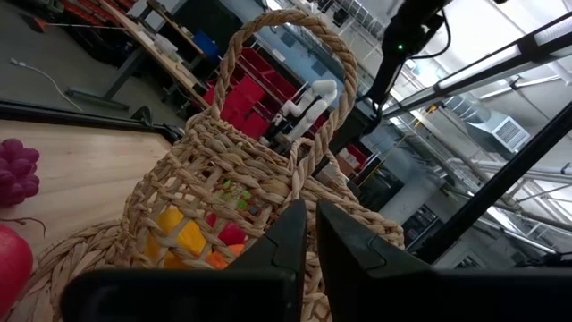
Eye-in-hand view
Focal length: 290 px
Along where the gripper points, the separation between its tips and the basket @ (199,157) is 11.5 cm.
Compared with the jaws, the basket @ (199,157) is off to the left.
